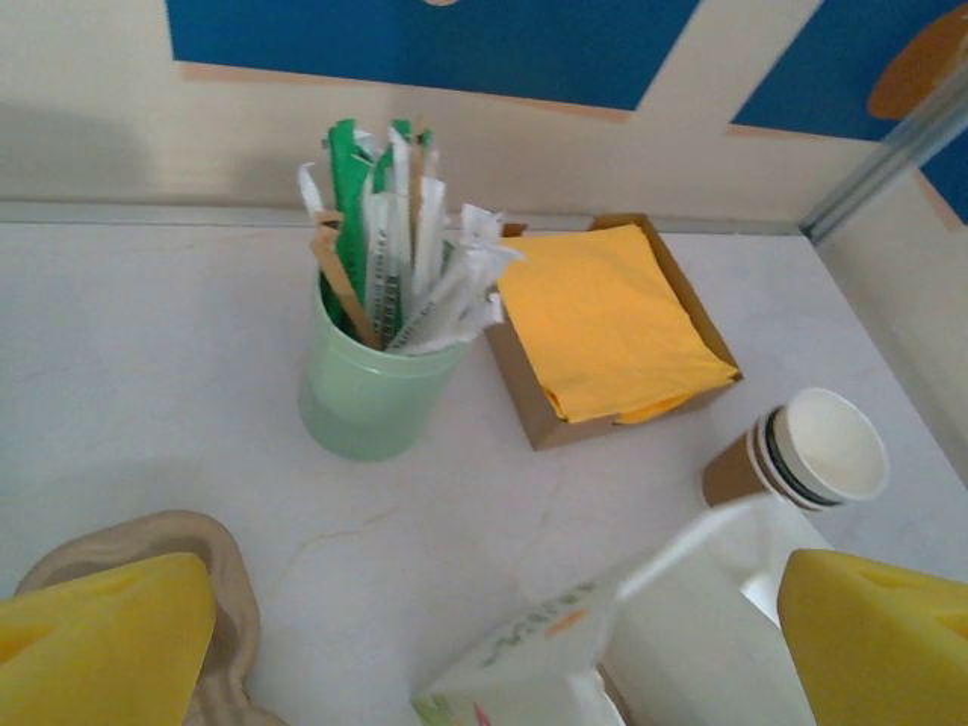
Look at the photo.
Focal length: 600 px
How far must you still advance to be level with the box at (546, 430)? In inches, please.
13.5 inches
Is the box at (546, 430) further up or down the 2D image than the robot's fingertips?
up
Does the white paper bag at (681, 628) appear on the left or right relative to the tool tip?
right
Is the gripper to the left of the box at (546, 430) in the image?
yes
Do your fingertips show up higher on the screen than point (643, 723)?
yes
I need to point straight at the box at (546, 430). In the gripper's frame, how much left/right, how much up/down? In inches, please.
right by 1.8 inches and down by 7.3 inches
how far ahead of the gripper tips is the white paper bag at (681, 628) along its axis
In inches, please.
5.8 inches
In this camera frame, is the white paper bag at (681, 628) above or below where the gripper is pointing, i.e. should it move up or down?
down
